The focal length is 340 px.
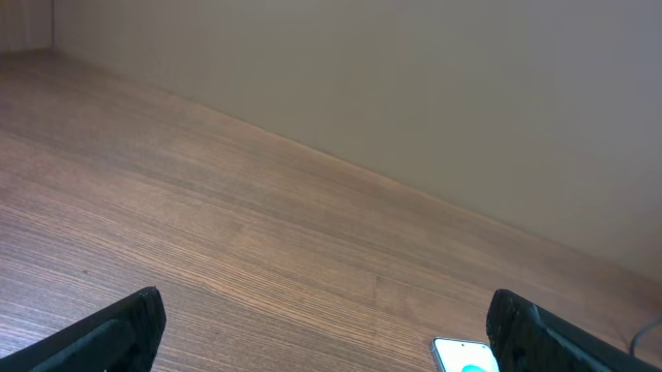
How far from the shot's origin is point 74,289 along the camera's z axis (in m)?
0.253

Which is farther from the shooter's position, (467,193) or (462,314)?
(467,193)

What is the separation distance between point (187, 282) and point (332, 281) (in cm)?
14.4

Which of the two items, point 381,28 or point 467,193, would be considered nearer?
point 381,28

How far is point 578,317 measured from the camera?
469 millimetres

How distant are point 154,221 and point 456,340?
32.9 centimetres

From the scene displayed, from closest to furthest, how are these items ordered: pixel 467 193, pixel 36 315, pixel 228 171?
pixel 36 315 → pixel 228 171 → pixel 467 193

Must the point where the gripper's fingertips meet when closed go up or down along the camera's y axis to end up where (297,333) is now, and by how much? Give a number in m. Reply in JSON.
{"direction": "down", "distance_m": 0.094}

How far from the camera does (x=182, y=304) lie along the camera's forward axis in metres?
0.275

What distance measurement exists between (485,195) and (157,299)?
2.118ft

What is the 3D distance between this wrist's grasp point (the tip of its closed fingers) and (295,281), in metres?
0.255

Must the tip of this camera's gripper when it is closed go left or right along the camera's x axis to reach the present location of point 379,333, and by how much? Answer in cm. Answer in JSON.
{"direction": "right", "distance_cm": 4.7}

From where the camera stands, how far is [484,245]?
0.550 m

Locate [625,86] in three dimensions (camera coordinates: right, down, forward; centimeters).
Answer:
(46.4, -15.9, 52.4)

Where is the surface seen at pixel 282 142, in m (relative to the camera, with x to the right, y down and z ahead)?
(-0.088, -0.082, 0.612)

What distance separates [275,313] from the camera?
0.299 meters

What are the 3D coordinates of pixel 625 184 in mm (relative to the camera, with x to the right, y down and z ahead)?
(528, -4, 596)

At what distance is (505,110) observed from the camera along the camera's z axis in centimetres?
56.3

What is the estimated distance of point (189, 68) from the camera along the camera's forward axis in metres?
0.594

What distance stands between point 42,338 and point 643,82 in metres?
0.787

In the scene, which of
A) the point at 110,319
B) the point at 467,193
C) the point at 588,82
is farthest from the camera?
the point at 467,193

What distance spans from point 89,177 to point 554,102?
2.202ft

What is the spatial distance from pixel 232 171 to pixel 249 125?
0.175 meters

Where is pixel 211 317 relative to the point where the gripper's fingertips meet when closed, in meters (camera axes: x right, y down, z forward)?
(-0.098, 0.074, 0.179)

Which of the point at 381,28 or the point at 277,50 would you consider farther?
the point at 277,50

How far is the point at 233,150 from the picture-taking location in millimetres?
521

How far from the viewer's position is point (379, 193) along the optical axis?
574 millimetres
